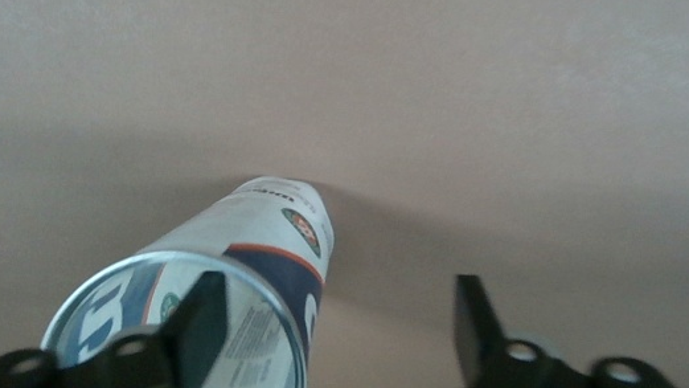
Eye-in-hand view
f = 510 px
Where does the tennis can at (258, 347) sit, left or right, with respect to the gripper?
left
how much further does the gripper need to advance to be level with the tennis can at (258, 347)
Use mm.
14
